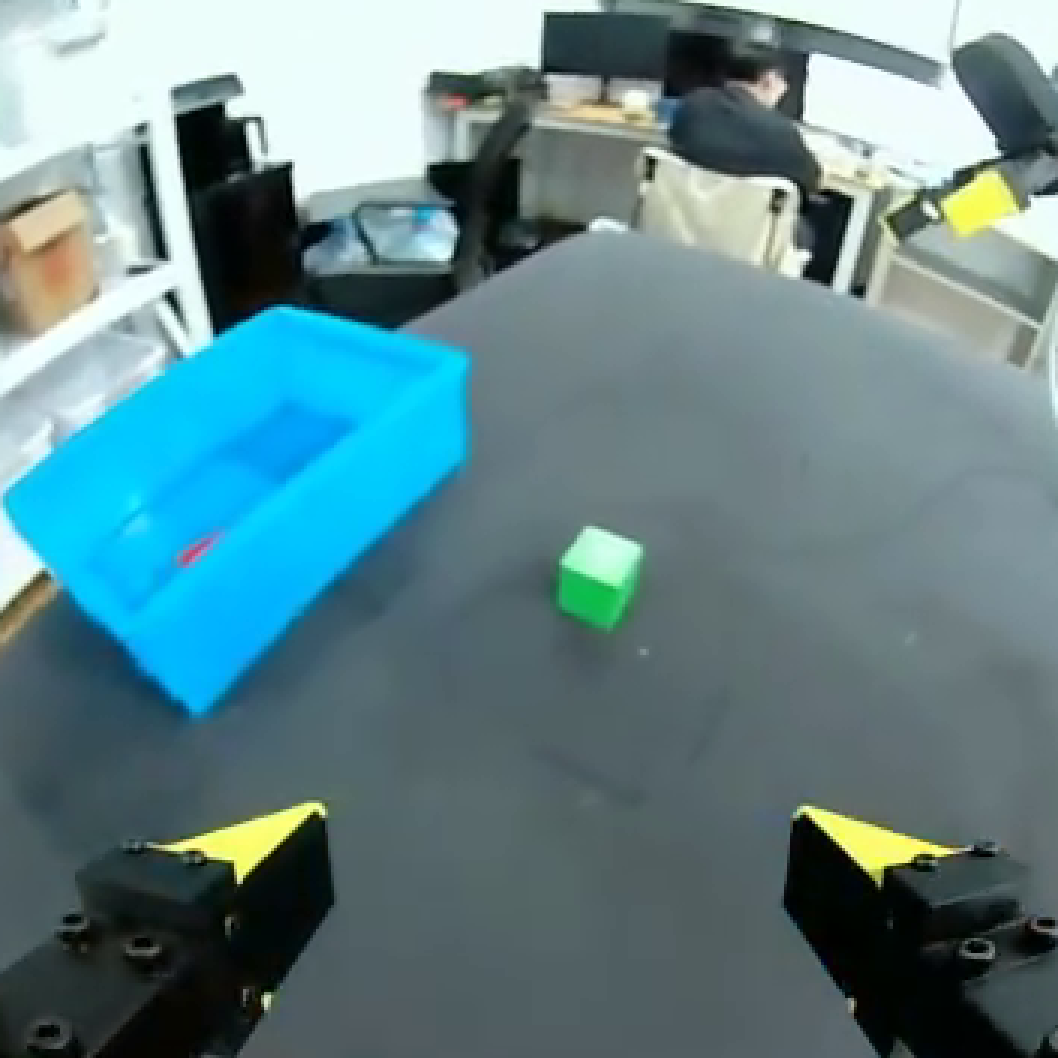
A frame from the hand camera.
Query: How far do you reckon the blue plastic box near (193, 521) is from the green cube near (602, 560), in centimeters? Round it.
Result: approx. 24 cm
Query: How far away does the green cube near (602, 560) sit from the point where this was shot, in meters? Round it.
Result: approx. 0.29 m
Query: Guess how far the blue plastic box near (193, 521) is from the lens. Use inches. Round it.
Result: approx. 13 in
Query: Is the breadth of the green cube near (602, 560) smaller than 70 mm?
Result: yep
